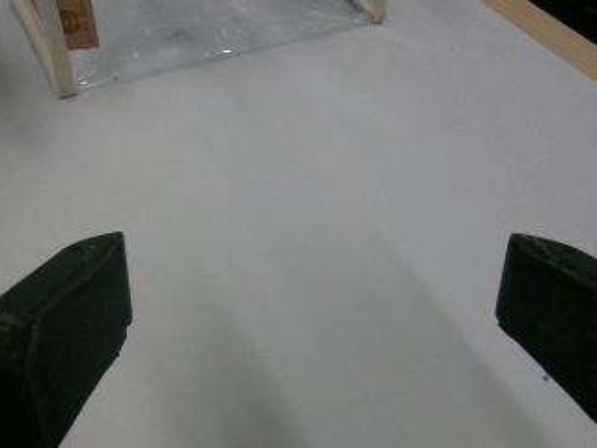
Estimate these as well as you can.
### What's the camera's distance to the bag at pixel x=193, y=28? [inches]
11.6 in

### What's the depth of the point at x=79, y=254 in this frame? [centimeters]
7.5 cm

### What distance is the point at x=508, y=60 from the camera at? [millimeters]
325 mm

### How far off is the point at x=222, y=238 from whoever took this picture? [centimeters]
19.8 cm

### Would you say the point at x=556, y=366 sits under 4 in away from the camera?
yes

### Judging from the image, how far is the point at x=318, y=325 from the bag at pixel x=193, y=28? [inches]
9.3 in

